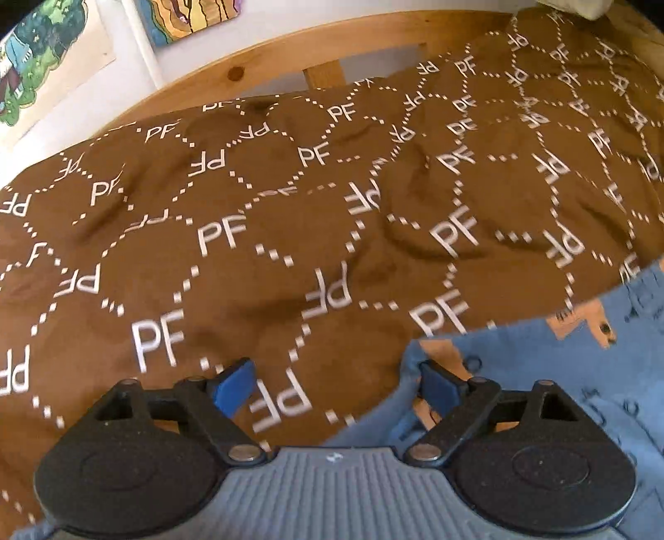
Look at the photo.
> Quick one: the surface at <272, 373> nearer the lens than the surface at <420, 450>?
no
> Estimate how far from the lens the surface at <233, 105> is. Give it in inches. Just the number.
10.5
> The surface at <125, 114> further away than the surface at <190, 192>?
yes
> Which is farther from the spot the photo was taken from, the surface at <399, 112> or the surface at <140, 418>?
surface at <399, 112>
